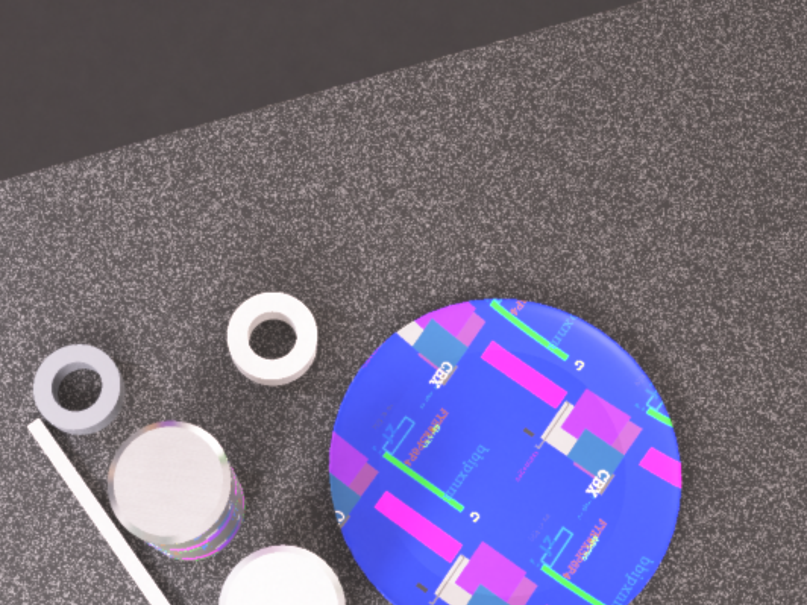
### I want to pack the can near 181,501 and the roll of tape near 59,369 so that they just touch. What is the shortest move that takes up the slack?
43 mm

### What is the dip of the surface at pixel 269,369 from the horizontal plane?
0 degrees

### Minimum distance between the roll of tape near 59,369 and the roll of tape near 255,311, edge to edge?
71 mm

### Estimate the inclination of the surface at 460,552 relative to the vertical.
90 degrees

